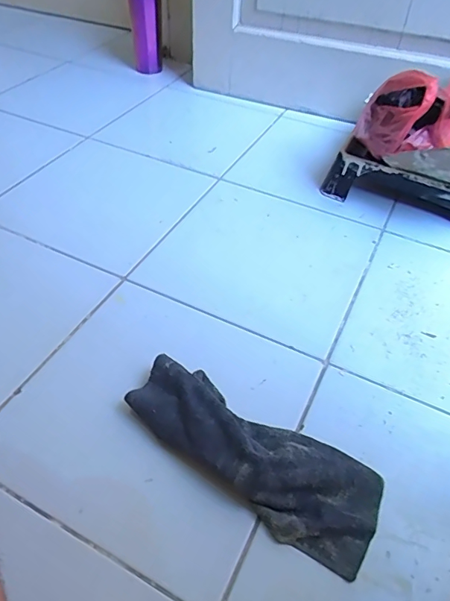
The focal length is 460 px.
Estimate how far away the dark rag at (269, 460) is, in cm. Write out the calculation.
Endpoints: (127, 393), (374, 535)
True span ≈ 28.8 cm
Apparent span = √((374 − 127)² + (535 − 393)²) = 285 px
Depth = focal length × true span ÷ apparent span = 460 × 28.8 ÷ 285 = 46.5 cm
